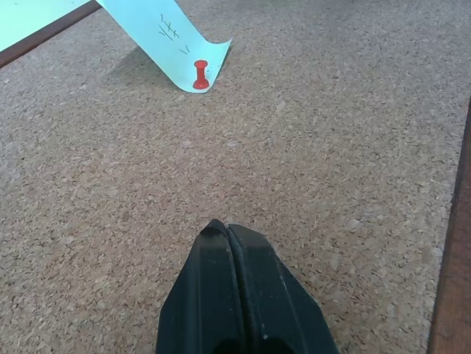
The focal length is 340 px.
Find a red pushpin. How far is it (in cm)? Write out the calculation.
Location: (199, 75)
Endpoints: (201, 59), (201, 88)
Apparent span = 88 - 59 = 29 px
Real span ~ 1.4 cm
Distance from the camera = focal length * real span / apparent span = 340 * 1.4 / 29 = 16.4 cm
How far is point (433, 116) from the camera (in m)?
0.134
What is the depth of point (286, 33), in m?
0.197
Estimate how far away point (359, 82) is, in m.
0.155
